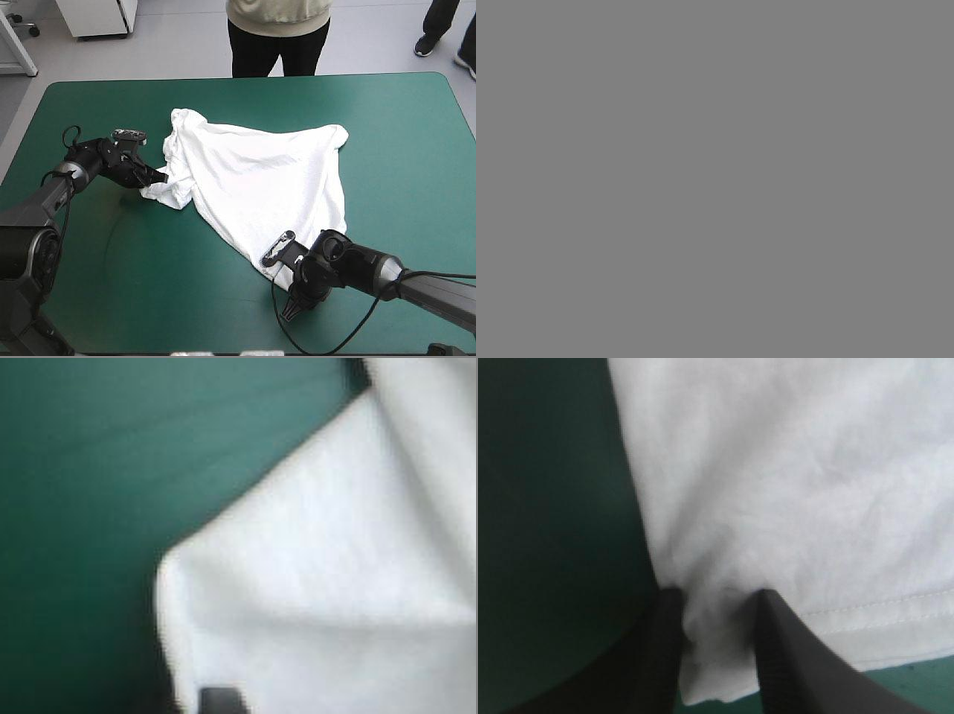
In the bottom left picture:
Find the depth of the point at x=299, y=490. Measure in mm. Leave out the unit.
125
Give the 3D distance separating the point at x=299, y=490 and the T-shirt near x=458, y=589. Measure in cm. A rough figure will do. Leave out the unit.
3
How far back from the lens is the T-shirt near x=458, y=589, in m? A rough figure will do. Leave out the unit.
0.12
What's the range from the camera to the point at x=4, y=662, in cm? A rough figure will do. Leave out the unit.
12
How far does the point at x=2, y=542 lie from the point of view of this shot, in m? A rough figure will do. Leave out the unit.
0.12
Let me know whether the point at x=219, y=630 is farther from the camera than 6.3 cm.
yes
